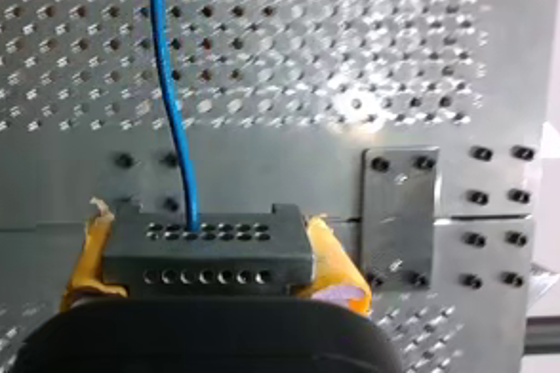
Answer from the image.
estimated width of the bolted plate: 4.9 cm
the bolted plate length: 10.0 cm
